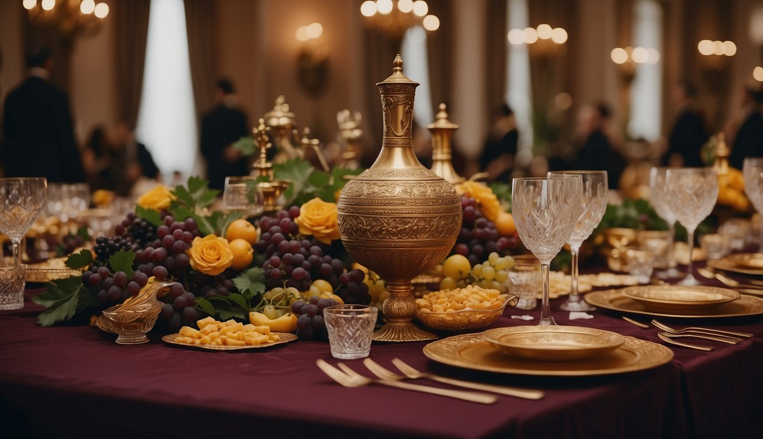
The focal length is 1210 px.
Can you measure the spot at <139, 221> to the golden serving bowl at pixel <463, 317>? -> 0.58 metres
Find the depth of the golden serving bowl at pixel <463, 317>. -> 1.70 metres
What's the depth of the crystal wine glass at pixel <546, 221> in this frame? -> 1.72 metres
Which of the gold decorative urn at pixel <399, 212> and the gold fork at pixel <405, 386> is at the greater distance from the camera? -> the gold decorative urn
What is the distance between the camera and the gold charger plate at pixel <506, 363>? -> 1.49 metres
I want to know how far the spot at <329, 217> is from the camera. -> 1.86 metres
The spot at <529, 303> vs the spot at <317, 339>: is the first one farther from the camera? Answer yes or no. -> yes
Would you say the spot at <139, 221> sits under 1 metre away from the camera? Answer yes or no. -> no
